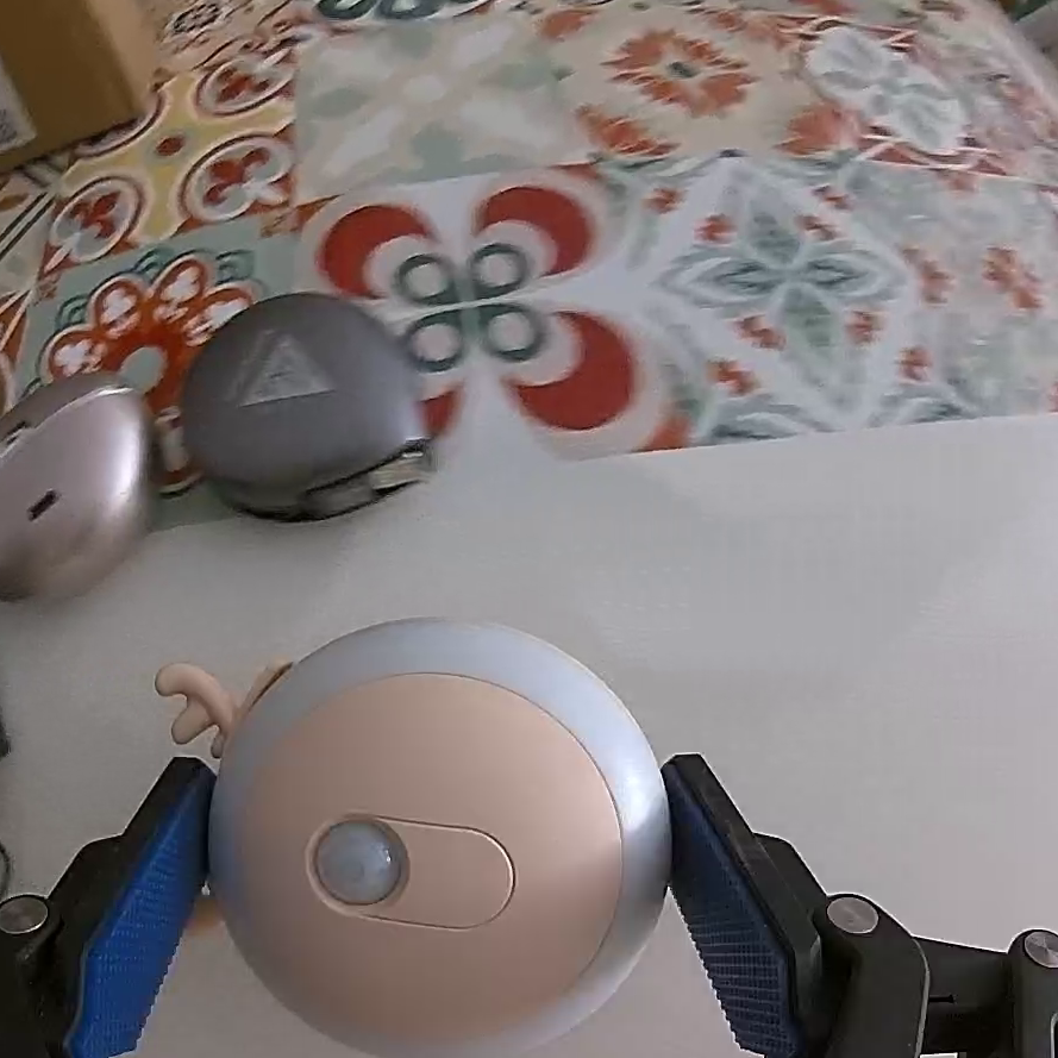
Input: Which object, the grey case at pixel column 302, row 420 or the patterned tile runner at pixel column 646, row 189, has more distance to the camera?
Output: patterned tile runner
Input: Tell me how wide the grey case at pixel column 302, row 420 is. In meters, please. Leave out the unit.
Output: 0.052
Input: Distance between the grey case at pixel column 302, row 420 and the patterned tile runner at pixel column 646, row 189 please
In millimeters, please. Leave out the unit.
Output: 129
